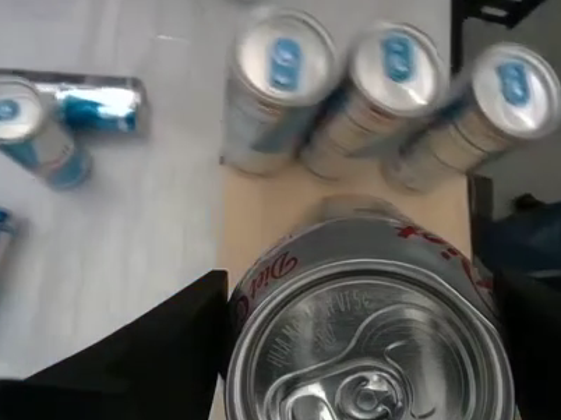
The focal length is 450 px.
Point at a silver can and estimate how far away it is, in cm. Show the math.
Pixel: (366, 353)
Edge pixels: (233, 327), (498, 327)
Span in pixels = 498 - 233 = 265 px
Real span ≈ 4.9 cm
Depth = focal length · real span / span in pixels = 450 · 4.9 / 265 = 8.3 cm
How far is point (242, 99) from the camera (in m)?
0.220
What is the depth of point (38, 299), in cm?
41.2
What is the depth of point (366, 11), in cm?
55.3
